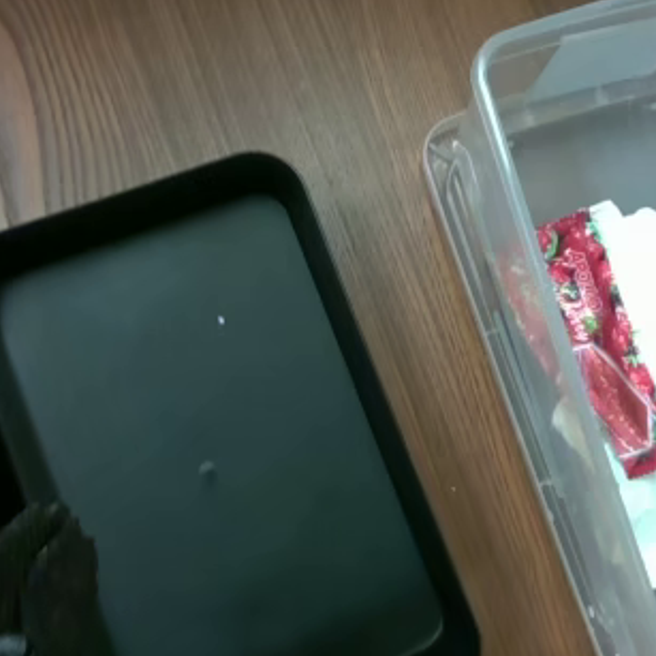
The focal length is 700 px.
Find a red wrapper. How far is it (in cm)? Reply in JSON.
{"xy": [620, 387], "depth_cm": 34.5}
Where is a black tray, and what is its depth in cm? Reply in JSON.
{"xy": [135, 349], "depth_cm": 34.9}
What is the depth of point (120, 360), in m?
0.347
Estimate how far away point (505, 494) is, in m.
0.369
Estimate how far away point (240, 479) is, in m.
0.348
